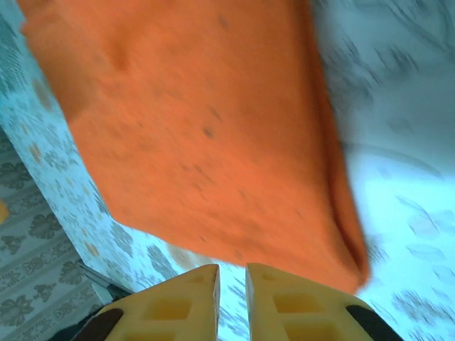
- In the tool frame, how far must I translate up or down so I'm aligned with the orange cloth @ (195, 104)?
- 4.1 cm up
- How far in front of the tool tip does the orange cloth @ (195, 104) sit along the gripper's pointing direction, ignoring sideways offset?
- 7.8 cm
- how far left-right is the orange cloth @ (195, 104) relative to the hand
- 1.9 cm to the left
